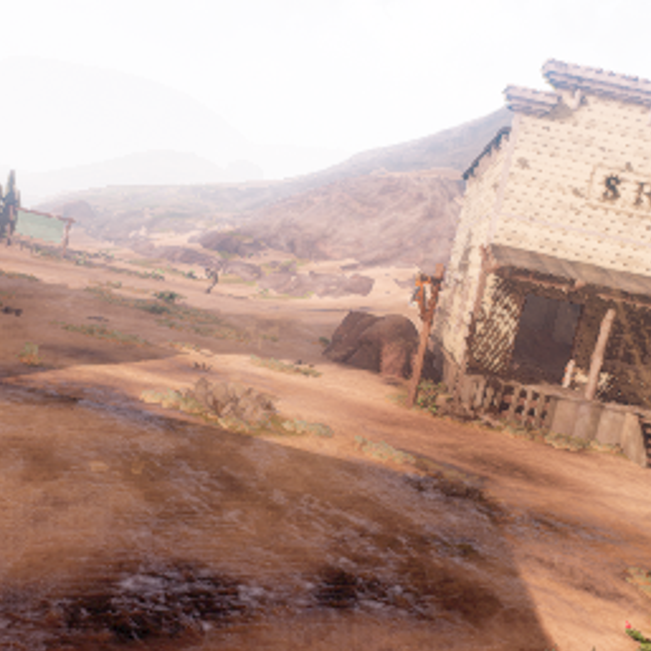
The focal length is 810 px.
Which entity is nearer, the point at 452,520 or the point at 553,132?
the point at 452,520

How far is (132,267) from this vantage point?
49772 mm

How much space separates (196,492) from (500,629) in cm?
383

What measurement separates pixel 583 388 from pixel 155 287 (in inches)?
887

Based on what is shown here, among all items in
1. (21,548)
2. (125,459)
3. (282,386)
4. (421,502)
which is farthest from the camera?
(282,386)

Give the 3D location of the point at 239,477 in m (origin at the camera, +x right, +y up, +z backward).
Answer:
(-1.09, -1.95, -10.30)

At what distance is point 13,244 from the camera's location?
44.8 meters

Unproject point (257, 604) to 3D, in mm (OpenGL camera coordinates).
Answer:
(-568, -2347, -6741)

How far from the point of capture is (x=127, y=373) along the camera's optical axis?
50.7 ft

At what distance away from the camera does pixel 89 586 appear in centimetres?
645

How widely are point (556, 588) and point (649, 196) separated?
1459 cm

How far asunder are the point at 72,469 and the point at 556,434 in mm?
12714

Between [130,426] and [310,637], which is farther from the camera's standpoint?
[130,426]

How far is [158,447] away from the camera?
10666 mm

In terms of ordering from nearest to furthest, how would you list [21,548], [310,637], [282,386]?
1. [310,637]
2. [21,548]
3. [282,386]

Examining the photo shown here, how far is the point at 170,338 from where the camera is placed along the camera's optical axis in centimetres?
2218

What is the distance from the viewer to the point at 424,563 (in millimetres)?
8518

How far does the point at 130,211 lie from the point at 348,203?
22650 mm

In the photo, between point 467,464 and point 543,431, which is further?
point 543,431

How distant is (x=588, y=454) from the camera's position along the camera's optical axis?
17.5 meters

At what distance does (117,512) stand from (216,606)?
2.11 m

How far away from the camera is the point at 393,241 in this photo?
54827 millimetres

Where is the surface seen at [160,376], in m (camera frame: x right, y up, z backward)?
(-3.23, -1.03, -16.09)
